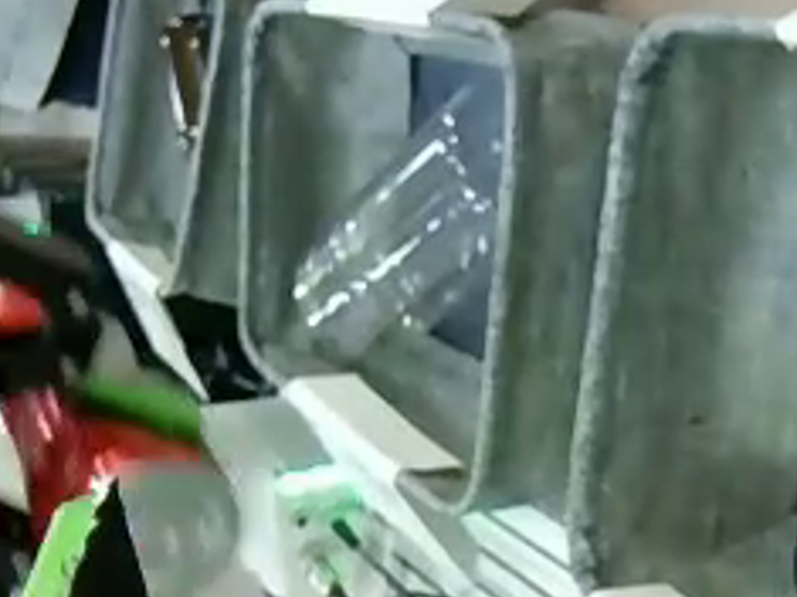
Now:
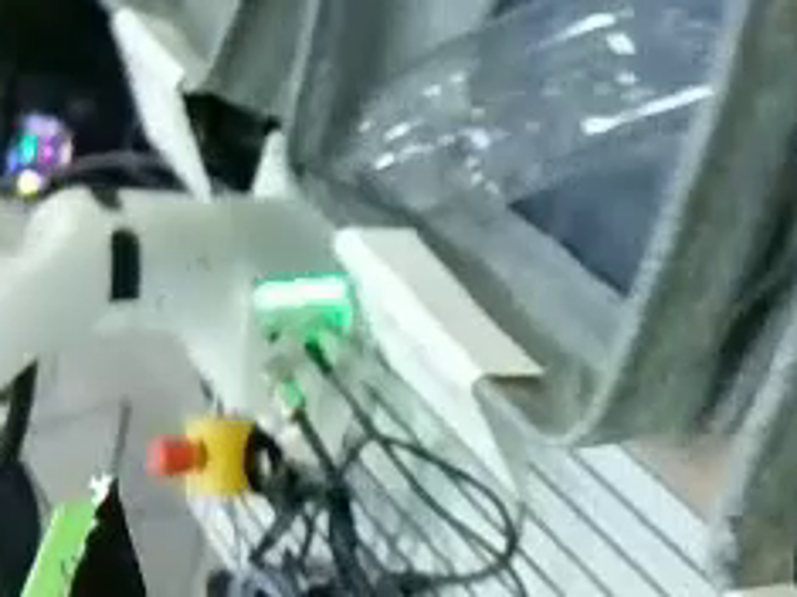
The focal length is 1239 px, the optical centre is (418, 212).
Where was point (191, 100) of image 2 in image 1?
[170, 304]
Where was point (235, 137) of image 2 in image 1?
[231, 340]
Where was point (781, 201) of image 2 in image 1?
hidden
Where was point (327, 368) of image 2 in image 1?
[355, 543]
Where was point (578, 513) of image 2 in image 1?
out of view
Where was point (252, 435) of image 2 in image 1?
out of view
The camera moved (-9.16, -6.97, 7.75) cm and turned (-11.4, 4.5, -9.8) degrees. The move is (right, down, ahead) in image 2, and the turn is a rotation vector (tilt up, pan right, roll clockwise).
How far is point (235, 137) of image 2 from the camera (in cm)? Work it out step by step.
In image 1: (231, 340)
Lens distortion: small
With the camera's turn undone = (231, 340) rotated by (11.4, -4.5, 9.8) degrees = (132, 51)
Shift in x = 132 − 235 = -103 px
Pixels from centre = 132 − 418 = -286 px
Depth = (focal length × move right − pixels from centre × move ahead) / shift = (1239 × (-9.16) − (-286) × 7.75) / (-103) = (-11349.24 − (-2216.5)) / (-103) = -9132.74 / (-103) = 88.7 cm
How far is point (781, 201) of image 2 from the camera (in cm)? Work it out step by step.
In image 1: hidden, so can't triangulate
Depth by eye ≈ 45.2 cm
